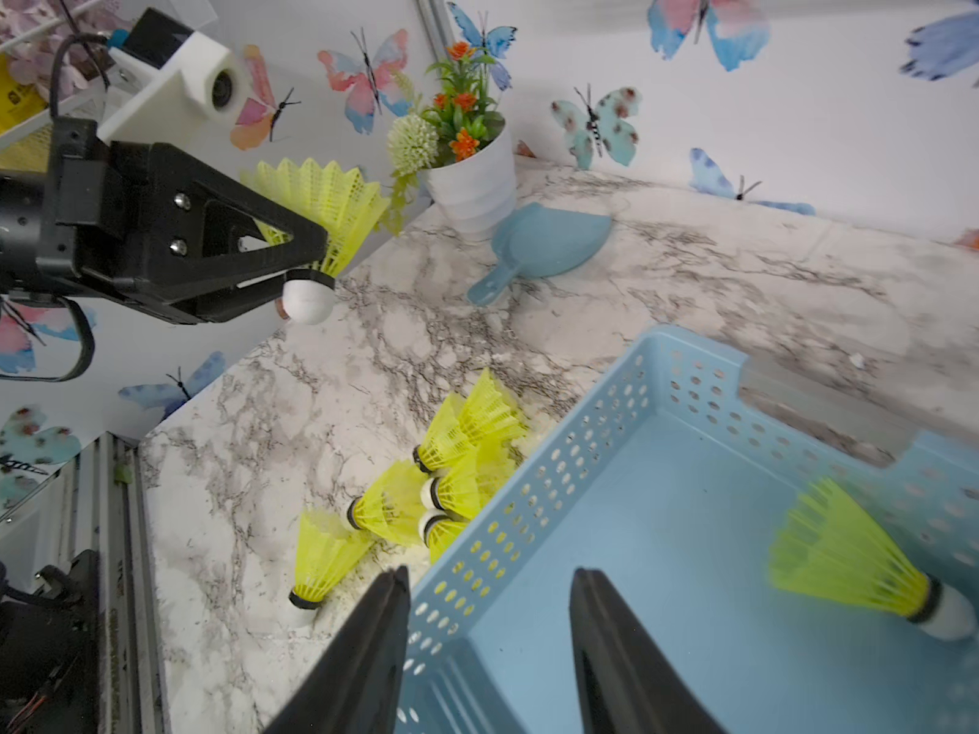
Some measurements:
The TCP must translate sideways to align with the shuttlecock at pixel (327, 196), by 3.1 inches to the left.
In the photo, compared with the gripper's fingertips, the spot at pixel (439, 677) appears lower.
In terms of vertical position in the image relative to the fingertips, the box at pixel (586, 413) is further up.
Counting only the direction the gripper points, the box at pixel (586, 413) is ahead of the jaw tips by 7.0 inches.
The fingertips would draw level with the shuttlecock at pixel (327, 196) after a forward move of 6.3 inches.
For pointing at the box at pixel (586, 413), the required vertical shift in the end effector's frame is down.
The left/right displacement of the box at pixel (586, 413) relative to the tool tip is 2.9 inches to the right.
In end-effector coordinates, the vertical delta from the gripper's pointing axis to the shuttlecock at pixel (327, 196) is 2.6 inches up.
